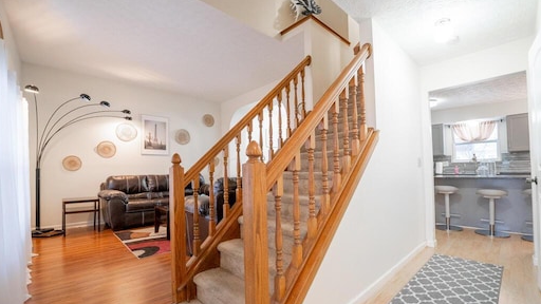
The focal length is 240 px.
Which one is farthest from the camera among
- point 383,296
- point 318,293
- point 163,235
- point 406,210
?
point 163,235

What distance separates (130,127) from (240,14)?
12.0 ft

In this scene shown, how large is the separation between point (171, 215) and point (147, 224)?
3213mm

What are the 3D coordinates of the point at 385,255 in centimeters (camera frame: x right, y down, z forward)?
(108, 98, 216)

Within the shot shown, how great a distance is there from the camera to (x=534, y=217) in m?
2.37

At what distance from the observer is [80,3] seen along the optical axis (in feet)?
9.33

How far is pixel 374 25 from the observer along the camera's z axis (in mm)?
2347

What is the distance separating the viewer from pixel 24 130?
2.86 meters

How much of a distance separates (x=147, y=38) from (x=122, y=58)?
98 centimetres

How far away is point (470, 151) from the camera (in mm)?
5178

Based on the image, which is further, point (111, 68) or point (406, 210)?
point (111, 68)

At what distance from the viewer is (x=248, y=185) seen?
118cm

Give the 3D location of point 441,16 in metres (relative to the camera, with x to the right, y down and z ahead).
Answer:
(1.56, -1.22, 2.24)

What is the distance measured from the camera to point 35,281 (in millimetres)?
2249

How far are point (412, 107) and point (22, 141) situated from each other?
4.44 metres

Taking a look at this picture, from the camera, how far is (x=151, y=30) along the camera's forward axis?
10.9ft

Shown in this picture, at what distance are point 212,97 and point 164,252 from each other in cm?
440

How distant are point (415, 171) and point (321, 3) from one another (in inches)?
147

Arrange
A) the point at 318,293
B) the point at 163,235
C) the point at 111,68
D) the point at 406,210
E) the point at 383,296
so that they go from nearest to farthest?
1. the point at 318,293
2. the point at 383,296
3. the point at 406,210
4. the point at 163,235
5. the point at 111,68

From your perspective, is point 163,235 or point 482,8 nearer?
point 482,8

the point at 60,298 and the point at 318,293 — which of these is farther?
the point at 60,298

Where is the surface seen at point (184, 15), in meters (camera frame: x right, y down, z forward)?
(-1.06, -1.68, 3.09)

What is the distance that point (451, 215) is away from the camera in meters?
4.24
